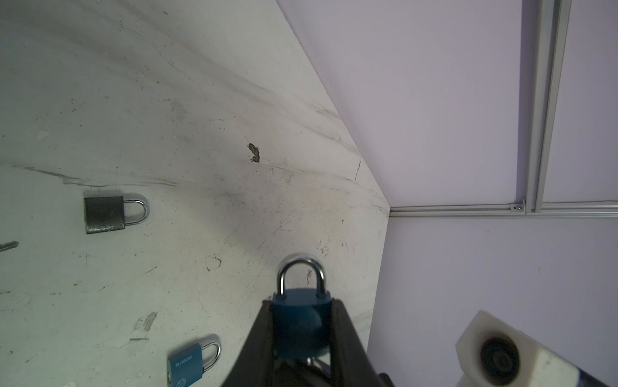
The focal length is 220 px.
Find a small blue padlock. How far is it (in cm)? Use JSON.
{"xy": [301, 307], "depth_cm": 8.5}
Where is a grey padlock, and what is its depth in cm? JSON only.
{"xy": [104, 210], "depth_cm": 20.8}
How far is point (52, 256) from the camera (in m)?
0.190
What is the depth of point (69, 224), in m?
0.199
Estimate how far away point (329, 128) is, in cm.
54.2
